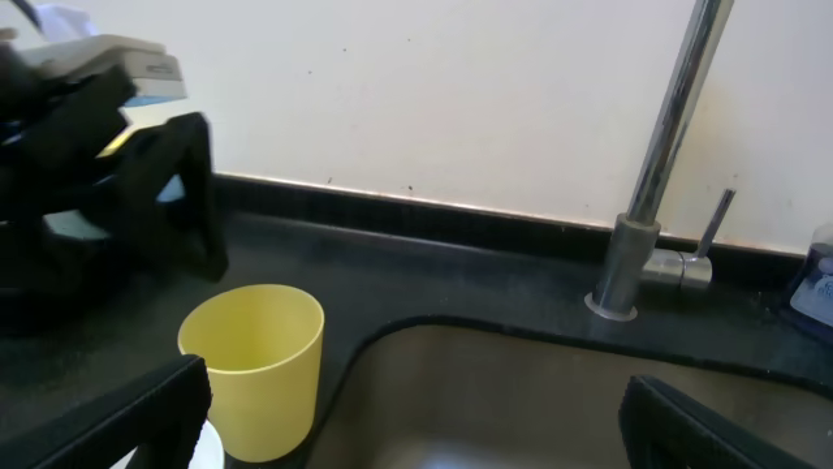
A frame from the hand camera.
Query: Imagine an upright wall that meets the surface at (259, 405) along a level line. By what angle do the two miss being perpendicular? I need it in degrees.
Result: 88°
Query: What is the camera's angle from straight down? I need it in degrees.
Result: 63°
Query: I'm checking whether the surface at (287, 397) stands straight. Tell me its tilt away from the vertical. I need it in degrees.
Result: 3°
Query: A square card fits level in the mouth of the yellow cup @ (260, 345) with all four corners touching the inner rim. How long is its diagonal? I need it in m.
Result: 0.068 m
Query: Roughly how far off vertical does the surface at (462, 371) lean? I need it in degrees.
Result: 80°
